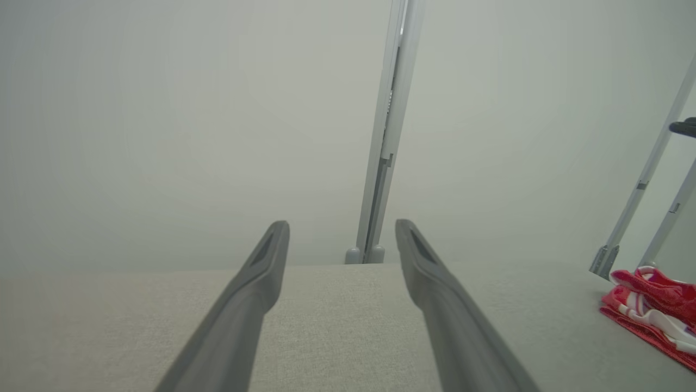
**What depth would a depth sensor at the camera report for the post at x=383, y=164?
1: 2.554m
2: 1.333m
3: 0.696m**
3: 0.696m

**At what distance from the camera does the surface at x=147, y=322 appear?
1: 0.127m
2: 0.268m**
2: 0.268m

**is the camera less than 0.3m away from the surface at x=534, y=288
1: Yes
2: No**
2: No

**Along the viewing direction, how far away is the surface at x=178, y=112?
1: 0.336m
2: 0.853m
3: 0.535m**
3: 0.535m

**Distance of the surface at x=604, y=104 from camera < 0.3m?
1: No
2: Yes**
1: No

